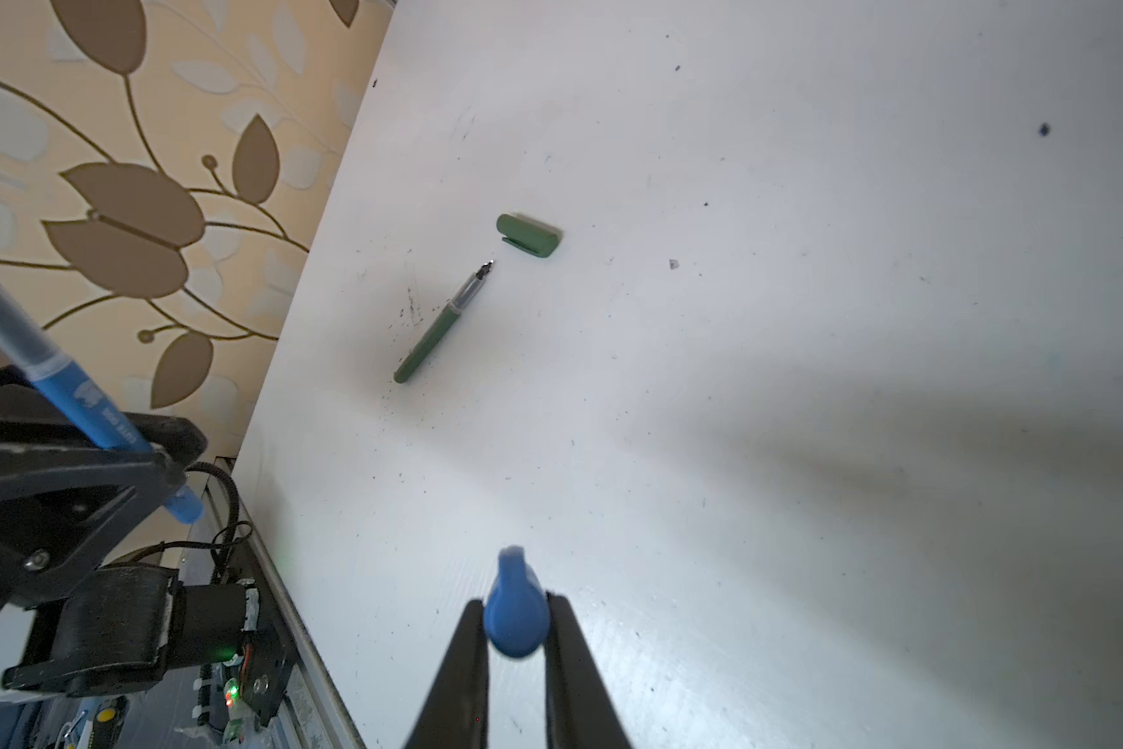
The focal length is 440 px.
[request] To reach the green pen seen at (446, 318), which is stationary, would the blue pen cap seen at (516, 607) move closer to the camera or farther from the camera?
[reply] farther
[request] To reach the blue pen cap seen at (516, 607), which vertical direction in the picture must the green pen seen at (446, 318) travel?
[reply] down
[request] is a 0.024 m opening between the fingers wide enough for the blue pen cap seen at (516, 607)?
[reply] yes
